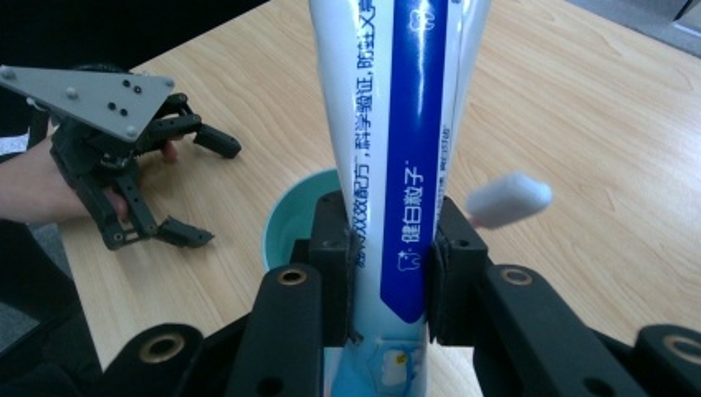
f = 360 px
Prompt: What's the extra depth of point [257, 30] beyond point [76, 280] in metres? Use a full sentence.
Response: In this image, point [257, 30] is behind point [76, 280] by roughly 0.159 meters.

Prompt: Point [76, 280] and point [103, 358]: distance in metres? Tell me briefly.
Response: Straight-line distance, point [76, 280] to point [103, 358]: 0.077 meters.

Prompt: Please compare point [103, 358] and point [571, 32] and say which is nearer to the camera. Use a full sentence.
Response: Of point [571, 32] and point [103, 358], the one nearer the lens is point [103, 358].

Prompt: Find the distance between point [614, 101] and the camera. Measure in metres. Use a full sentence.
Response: Looking through the camera, point [614, 101] is about 0.343 meters away.

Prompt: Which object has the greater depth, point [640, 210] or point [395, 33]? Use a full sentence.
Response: As for point [640, 210] and point [395, 33], the farther away is point [640, 210].

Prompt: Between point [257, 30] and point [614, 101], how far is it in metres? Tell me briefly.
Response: Straight-line distance, point [614, 101] to point [257, 30]: 0.411 meters.

